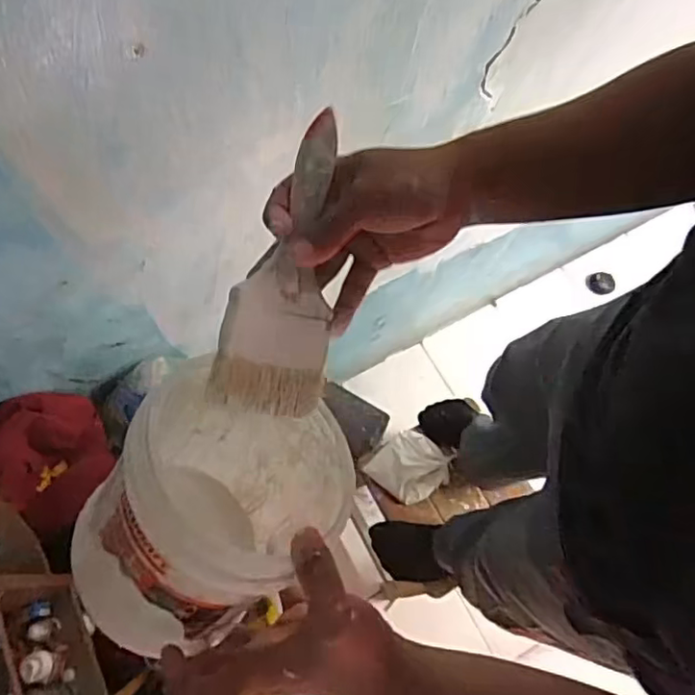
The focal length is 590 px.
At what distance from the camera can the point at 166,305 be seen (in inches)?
31.90

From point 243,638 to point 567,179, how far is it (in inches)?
14.87

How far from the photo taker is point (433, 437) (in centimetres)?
127.7

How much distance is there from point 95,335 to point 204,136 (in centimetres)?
36.7

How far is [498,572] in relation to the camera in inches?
30.11

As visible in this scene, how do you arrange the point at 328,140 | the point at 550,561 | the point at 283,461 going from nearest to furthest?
the point at 328,140
the point at 283,461
the point at 550,561

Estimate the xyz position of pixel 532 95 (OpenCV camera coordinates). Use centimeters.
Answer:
(25.3, -34.8, 80.8)

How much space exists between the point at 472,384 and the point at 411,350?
207 millimetres

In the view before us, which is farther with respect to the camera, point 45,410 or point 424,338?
point 424,338

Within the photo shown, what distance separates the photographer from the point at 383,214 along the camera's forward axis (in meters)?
0.34

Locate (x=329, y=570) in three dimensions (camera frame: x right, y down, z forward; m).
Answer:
(-0.011, 0.117, 0.334)

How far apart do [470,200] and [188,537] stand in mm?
256

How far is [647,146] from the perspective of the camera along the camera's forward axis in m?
0.40

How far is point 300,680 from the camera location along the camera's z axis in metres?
0.36

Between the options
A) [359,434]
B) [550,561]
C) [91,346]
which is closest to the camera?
[550,561]

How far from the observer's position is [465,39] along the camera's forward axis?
2.065 ft

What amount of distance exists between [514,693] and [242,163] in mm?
494

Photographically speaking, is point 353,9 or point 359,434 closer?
point 353,9

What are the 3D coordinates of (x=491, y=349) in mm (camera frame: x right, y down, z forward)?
(440, -3, 1906)

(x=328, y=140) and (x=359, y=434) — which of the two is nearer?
(x=328, y=140)

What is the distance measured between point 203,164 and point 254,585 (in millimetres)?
398

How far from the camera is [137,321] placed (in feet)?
2.63

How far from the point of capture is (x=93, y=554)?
41.7 cm
